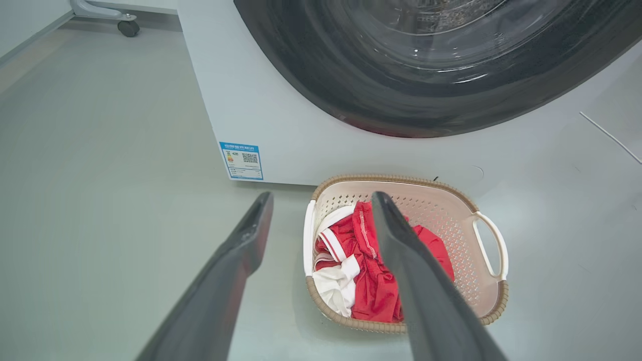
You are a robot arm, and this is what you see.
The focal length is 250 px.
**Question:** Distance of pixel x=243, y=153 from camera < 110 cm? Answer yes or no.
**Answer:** yes

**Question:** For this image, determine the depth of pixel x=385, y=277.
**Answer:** 38.7 cm

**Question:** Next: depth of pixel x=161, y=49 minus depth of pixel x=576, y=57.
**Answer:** 52.5 cm

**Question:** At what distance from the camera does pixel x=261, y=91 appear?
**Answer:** 34.7 cm

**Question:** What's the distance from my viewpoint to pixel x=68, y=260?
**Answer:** 40.2 cm

